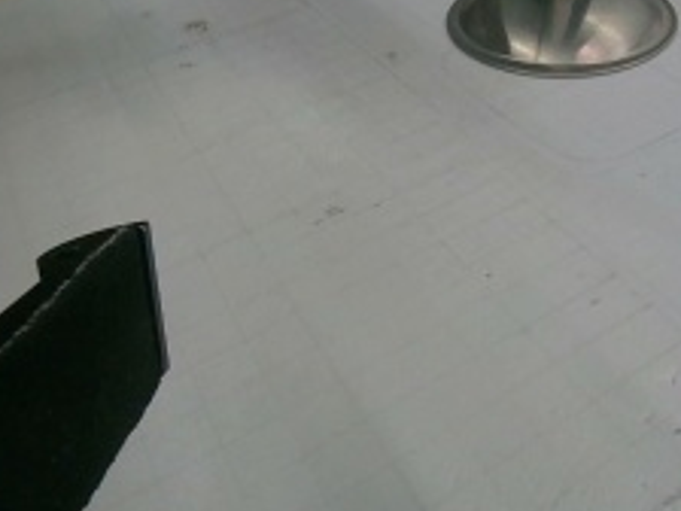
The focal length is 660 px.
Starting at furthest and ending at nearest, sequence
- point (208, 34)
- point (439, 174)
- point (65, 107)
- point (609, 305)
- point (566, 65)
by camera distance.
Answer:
point (208, 34) > point (65, 107) > point (566, 65) > point (439, 174) > point (609, 305)

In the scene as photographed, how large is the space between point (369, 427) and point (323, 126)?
0.188 metres

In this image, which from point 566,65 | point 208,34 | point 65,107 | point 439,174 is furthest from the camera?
point 208,34

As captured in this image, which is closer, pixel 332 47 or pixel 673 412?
pixel 673 412

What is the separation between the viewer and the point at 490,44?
0.396 meters

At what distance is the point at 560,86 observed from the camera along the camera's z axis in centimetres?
36.0

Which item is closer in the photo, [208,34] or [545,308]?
[545,308]

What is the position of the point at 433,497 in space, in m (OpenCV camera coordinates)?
(0.030, 0.078, 0.215)

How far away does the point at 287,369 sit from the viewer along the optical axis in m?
0.259

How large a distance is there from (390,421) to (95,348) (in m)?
0.170

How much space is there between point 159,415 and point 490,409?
0.121m

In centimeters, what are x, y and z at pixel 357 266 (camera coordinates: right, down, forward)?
(0.8, 0.4, 29.0)

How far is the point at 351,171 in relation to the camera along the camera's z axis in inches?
13.21

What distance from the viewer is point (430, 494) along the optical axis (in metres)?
0.216

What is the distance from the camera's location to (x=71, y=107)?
421mm

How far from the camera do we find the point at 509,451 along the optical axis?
8.68 inches

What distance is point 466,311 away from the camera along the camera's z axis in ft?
0.864

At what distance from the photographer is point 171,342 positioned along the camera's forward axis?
278 millimetres

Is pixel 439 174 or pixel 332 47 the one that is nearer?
pixel 439 174

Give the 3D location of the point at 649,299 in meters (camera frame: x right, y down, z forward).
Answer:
(0.122, 0.018, 0.252)

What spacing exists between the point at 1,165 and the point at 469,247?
26.9 centimetres

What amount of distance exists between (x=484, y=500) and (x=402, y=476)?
0.028 m

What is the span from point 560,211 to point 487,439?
0.387ft
